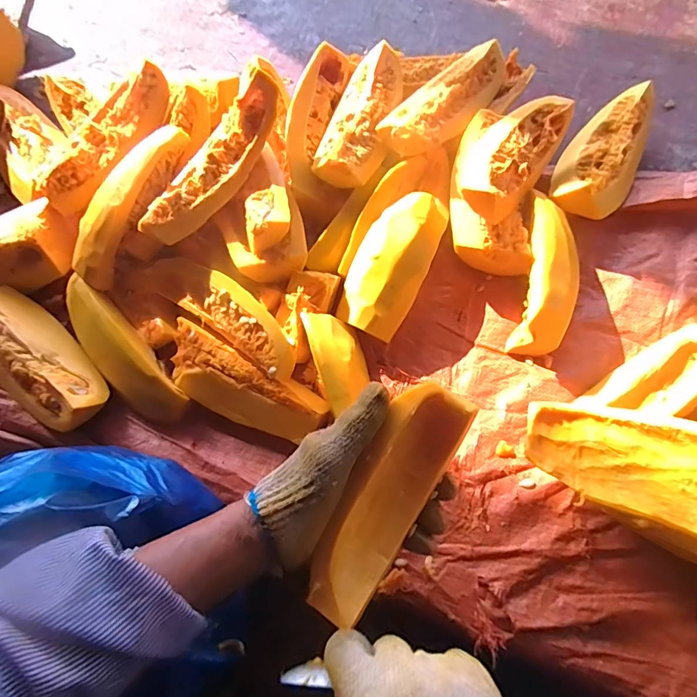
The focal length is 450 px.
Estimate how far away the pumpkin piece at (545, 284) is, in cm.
43.1
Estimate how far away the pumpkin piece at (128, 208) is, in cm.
48.0
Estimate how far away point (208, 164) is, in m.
0.432
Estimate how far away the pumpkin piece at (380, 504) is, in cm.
33.2
